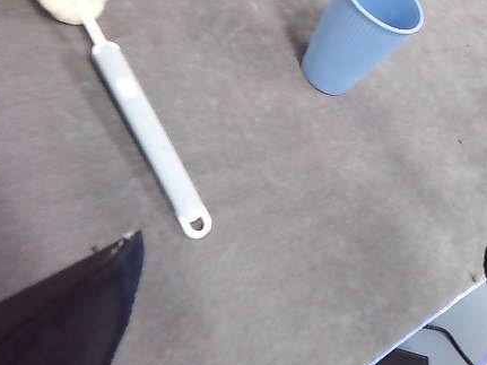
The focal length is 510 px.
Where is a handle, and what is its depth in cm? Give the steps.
Location: (192, 216)
Edge pixels: (101, 43), (203, 236)
Apparent size = sqrt((203 - 101)^2 + (236 - 43)^2) = 218 px
Real size: about 16.3 cm
Depth = focal length * real size / apparent size = 510 * 16.3 / 218 = 38.1 cm
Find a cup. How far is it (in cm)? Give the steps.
Location: (385, 1)
Edge pixels: (322, 15), (392, 49)
Apparent size = sqrt((392 - 322)^2 + (49 - 15)^2) = 78 px
Real size: about 7.0 cm
Depth = focal length * real size / apparent size = 510 * 7.0 / 78 = 45.8 cm
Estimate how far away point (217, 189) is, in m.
0.384
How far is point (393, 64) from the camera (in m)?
0.583
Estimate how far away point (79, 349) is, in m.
0.102
